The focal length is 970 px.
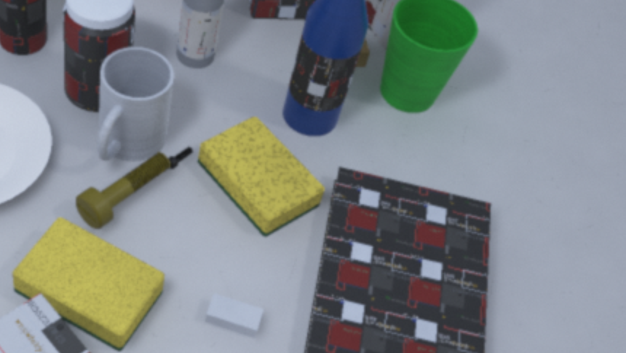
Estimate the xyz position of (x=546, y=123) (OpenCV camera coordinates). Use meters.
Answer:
(0.254, -0.059, 1.107)

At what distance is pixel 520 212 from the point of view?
1.020 meters

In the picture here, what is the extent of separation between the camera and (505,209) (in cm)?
101.8

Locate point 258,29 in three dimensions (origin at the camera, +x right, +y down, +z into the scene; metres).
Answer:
(-0.063, -0.168, 1.115)

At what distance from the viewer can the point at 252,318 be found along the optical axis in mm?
863

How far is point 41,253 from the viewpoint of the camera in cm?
84.0

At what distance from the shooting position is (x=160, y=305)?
86.8 cm

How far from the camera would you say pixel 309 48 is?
3.100 feet

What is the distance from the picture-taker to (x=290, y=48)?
3.627 ft

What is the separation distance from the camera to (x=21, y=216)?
89.6cm

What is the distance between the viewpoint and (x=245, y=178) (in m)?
0.939
